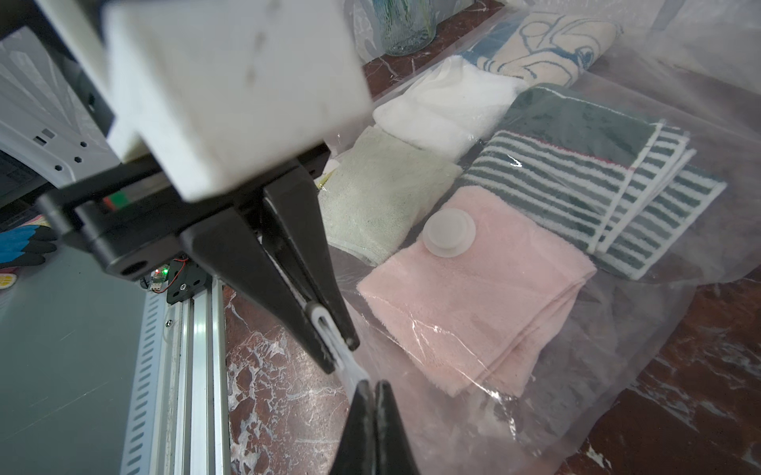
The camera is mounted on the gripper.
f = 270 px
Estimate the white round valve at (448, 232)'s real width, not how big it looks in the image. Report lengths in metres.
That'd be about 0.056 meters.
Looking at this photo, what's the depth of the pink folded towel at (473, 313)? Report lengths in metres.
I'd estimate 0.236 meters.
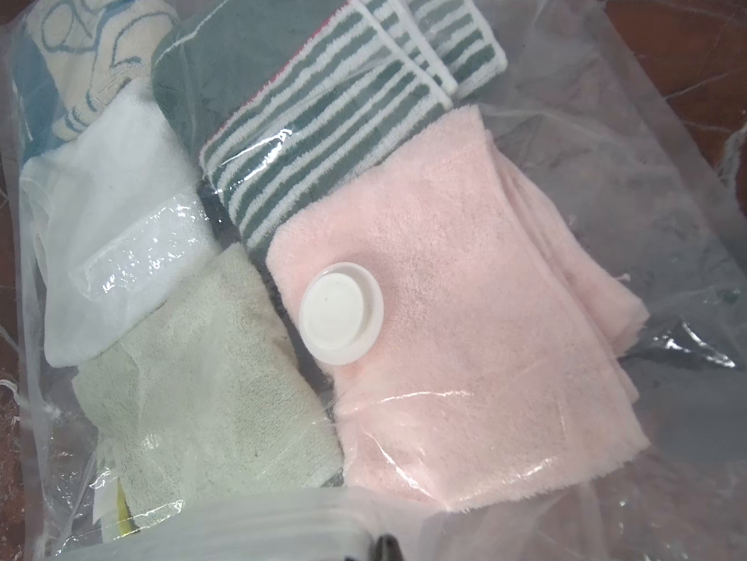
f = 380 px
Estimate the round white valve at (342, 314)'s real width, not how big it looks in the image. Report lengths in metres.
That'd be about 0.038 meters.
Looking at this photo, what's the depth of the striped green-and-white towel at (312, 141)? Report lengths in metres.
I'd estimate 0.218 meters.
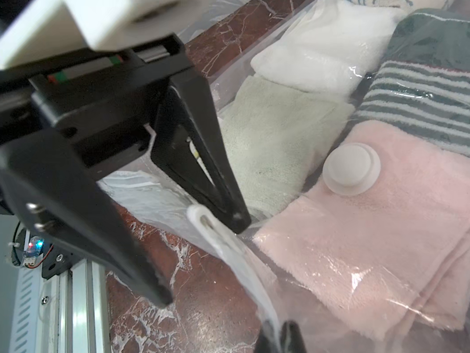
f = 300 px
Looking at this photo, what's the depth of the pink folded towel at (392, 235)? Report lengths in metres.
I'd estimate 0.231 meters.
